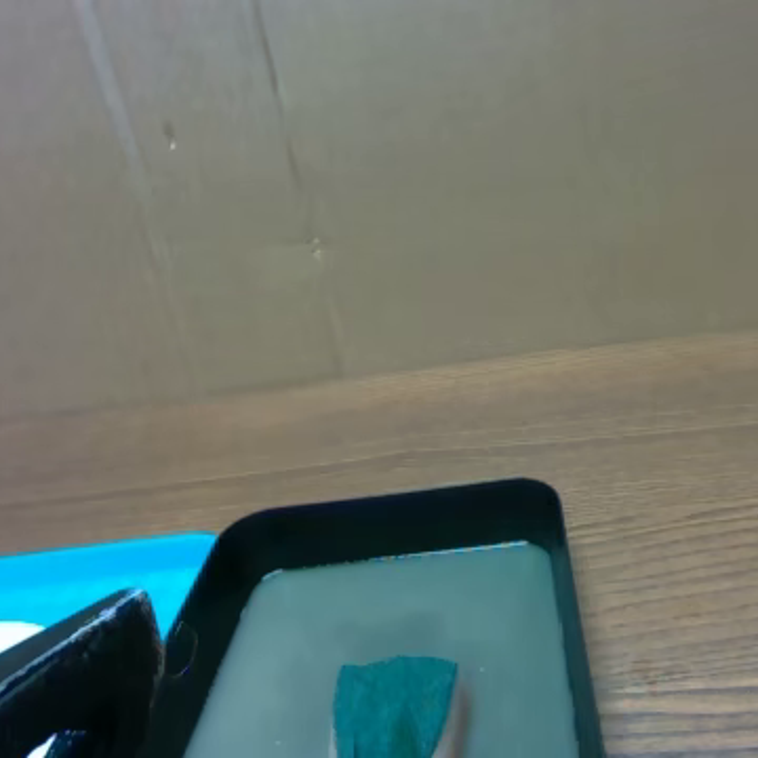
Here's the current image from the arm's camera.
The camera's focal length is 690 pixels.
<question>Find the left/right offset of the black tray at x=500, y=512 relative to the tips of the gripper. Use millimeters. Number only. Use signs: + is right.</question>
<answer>8</answer>
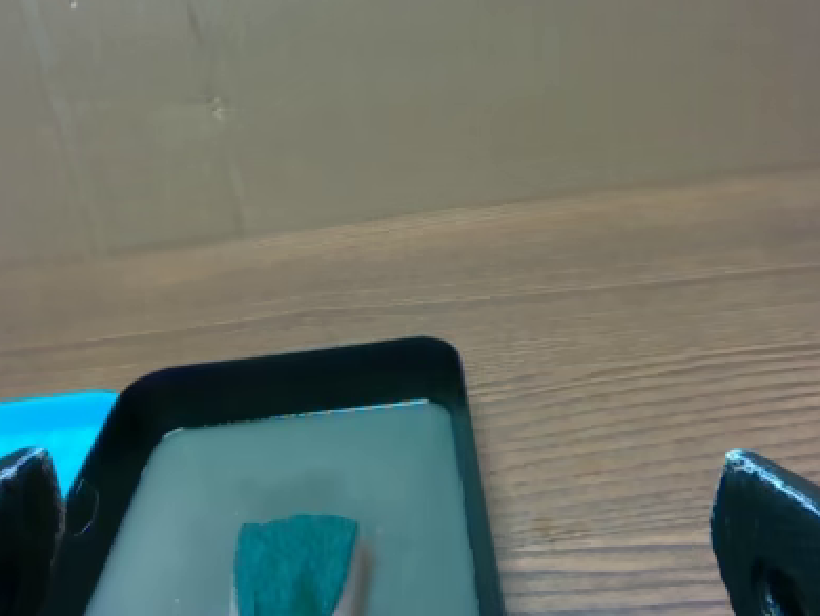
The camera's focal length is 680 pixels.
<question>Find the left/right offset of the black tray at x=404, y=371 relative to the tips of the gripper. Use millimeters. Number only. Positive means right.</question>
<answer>10</answer>
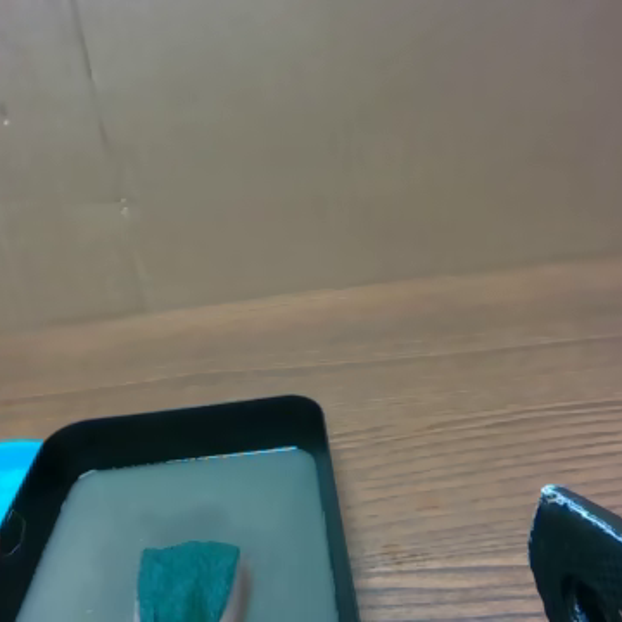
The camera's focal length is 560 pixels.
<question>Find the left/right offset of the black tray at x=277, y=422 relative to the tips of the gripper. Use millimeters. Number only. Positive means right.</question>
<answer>10</answer>
